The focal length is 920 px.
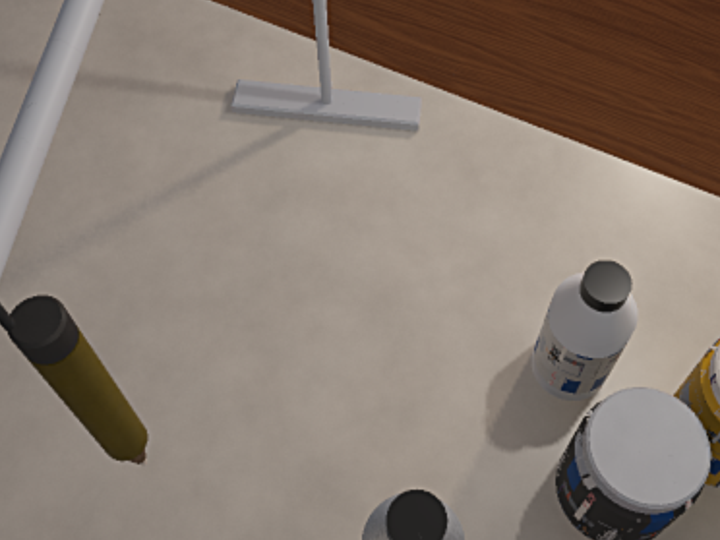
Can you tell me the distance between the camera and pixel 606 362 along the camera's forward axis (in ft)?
1.971

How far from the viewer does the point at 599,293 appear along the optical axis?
1.811 feet

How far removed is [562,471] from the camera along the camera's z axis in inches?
23.70

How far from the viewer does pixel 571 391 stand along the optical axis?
0.643 m

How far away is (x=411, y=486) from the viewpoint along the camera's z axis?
0.632 meters

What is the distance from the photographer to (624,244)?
28.30 inches

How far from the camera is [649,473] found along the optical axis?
534 mm
